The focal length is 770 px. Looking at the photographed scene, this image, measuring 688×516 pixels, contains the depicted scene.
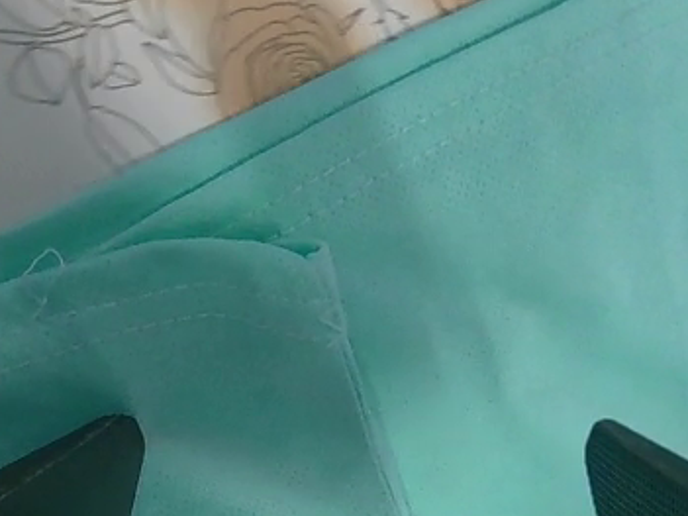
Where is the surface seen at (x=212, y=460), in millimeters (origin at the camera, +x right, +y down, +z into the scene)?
(-26, 40, 149)

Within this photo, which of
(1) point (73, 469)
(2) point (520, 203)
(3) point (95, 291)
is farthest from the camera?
(2) point (520, 203)

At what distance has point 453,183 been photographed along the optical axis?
0.517 ft

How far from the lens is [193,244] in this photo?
0.141 meters

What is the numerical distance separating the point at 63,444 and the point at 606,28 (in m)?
0.132

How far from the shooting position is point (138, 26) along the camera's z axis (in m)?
0.133

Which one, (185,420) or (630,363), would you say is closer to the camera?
(185,420)

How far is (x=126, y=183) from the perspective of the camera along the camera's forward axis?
0.138 meters

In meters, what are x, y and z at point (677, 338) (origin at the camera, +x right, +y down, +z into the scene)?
(0.083, 0.020, 0.187)

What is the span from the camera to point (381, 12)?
146mm

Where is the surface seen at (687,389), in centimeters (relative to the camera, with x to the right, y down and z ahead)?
(8.8, 3.3, 19.2)

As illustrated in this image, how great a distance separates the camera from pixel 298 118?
14.5 cm

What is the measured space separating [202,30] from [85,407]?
7.0 centimetres

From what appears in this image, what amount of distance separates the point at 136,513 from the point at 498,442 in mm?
81

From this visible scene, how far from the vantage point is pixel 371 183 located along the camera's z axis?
0.152 metres

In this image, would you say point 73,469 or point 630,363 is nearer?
point 73,469

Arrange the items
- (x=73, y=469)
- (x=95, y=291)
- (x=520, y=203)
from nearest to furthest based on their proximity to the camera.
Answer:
(x=73, y=469), (x=95, y=291), (x=520, y=203)

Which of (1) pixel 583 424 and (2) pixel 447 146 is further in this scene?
(1) pixel 583 424

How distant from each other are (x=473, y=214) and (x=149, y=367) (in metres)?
0.071

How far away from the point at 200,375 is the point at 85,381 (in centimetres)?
2.1

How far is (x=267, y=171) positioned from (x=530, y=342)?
0.232 ft

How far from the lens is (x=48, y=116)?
5.17 inches

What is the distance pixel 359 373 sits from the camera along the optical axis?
158 mm
